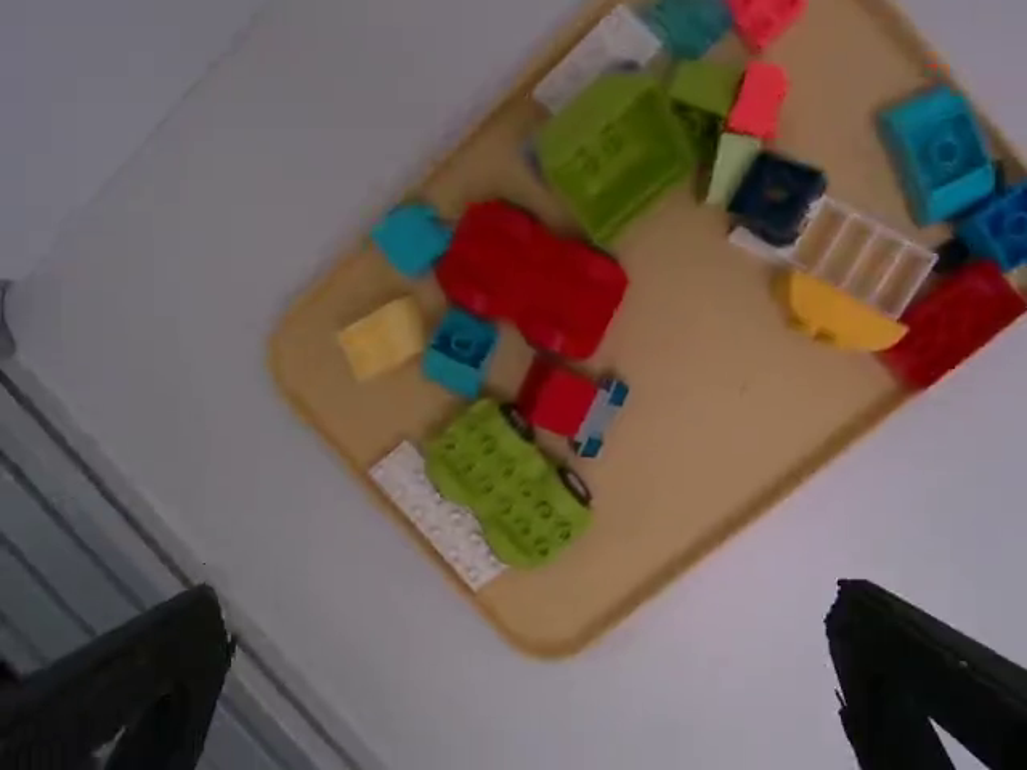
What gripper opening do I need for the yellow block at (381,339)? approximately 4.9 cm
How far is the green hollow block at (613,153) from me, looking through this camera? approximately 32.0 cm
